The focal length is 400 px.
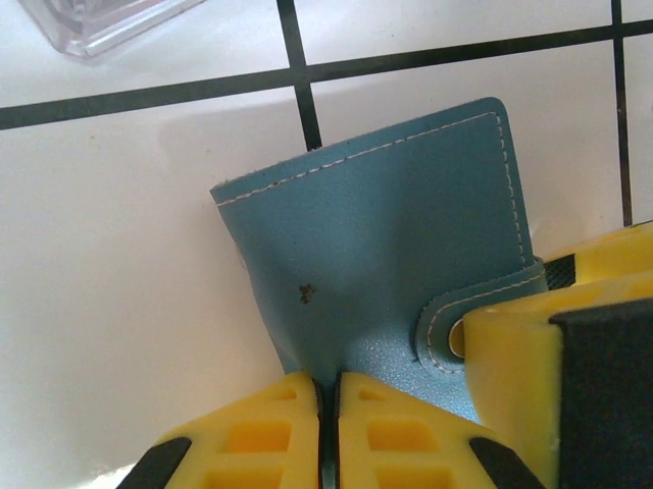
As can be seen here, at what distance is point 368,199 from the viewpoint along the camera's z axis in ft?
0.277

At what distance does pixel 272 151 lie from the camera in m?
0.094

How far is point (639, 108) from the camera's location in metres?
0.126

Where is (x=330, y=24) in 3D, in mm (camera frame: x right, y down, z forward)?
(1, -52, 94)

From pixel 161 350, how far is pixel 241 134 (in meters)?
0.053

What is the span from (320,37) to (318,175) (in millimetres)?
38

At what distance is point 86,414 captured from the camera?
0.293 ft

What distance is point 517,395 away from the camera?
66 millimetres

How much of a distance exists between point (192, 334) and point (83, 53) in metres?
0.063

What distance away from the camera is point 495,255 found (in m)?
0.098

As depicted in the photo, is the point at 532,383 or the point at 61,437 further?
the point at 61,437

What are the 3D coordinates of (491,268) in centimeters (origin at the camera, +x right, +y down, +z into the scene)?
(4.1, 0.5, 9.8)

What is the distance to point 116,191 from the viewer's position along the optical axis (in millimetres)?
85

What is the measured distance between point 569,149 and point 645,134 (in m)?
0.031

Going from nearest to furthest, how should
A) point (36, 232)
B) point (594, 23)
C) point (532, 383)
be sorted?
point (532, 383) < point (36, 232) < point (594, 23)

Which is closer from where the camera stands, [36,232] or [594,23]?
[36,232]

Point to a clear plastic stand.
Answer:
[102, 20]

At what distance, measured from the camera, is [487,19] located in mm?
106
